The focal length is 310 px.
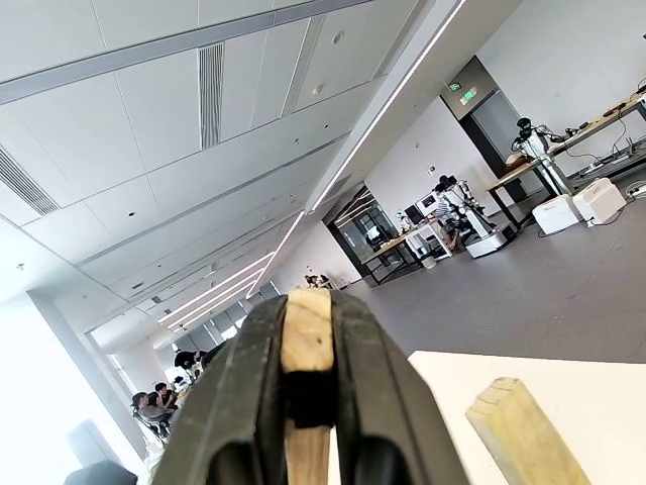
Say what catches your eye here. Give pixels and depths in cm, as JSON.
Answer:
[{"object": "wooden bar", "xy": [305, 338], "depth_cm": 7.4}]

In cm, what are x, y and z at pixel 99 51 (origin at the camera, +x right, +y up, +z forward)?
(-105.5, 105.2, 146.3)

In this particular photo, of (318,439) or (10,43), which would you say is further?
(10,43)

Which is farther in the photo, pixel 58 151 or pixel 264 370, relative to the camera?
pixel 58 151

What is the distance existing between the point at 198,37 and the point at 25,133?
104.9 cm

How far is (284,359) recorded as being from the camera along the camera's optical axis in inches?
2.76

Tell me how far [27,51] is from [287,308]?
196.1 centimetres

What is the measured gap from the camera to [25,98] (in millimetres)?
1435

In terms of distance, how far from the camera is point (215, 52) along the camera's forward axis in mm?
1854

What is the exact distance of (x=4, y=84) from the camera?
1321 mm

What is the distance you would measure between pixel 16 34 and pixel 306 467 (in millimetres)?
1941

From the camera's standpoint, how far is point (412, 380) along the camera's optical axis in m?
0.06

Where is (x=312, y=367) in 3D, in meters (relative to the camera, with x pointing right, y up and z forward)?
(-0.001, -0.022, 0.068)

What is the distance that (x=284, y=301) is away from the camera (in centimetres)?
8.5

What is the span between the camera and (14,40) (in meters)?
1.21

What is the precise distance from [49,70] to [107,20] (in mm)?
356

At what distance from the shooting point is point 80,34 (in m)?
1.35
